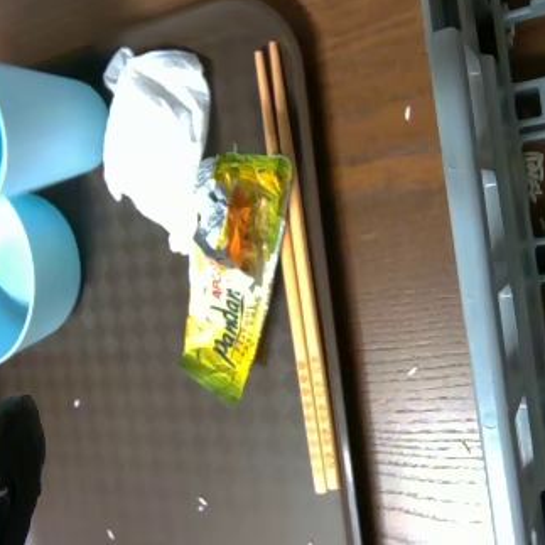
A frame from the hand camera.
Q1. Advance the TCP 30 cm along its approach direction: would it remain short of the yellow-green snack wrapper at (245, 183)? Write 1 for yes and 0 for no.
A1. 0

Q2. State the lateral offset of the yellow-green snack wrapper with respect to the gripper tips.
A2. 4.0 cm to the left

